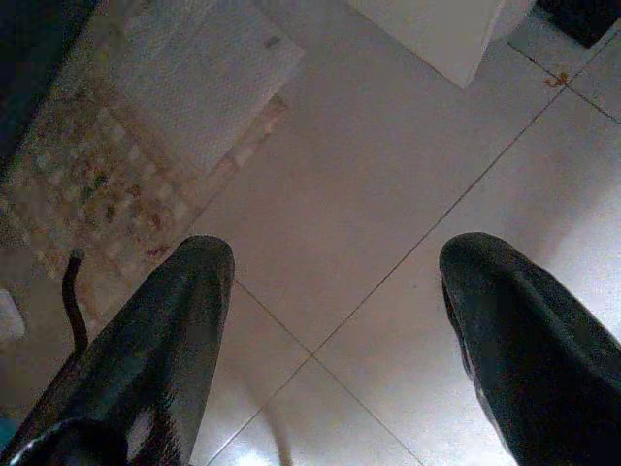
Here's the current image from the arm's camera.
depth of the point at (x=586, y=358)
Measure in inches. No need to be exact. ~2 inches
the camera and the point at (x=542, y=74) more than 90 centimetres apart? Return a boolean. false
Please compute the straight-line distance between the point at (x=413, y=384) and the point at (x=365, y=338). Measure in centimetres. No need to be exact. ~10 centimetres
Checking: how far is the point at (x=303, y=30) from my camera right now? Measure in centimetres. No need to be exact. ~64 centimetres
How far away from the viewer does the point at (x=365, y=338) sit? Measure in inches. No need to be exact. ~25 inches
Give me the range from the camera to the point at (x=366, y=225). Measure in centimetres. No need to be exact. ~63 centimetres
